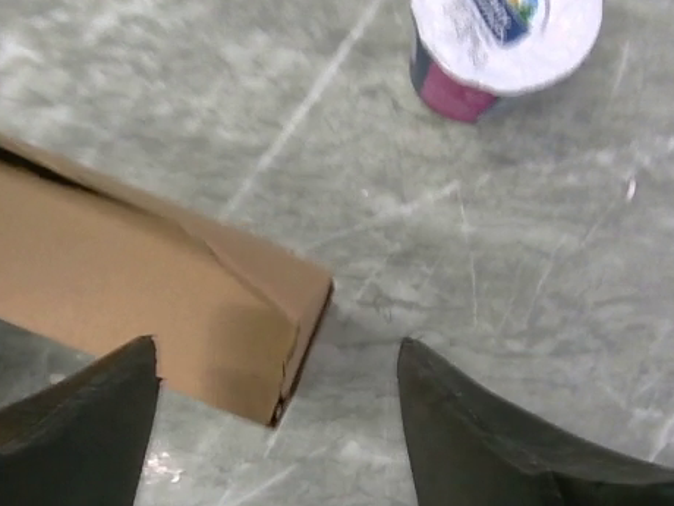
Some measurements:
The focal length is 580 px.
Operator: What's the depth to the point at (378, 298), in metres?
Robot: 0.276 metres.
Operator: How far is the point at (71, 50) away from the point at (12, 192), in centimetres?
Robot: 13.4 centimetres.
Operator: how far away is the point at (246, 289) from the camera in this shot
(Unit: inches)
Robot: 7.2 inches.
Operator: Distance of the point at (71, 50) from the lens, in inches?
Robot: 11.3 inches.
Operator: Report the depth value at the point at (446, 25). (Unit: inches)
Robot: 9.0 inches.
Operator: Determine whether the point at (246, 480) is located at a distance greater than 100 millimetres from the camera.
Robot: Yes.
